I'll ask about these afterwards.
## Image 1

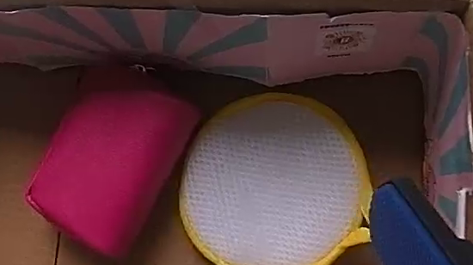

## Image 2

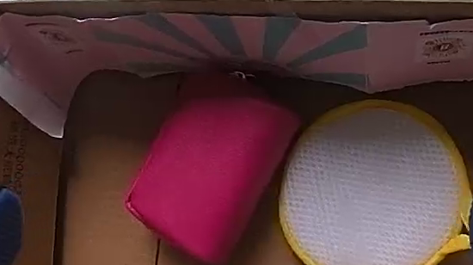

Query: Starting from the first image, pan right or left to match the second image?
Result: Left.
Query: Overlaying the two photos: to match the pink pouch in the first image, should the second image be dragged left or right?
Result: Left.
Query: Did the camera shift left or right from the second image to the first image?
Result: Right.
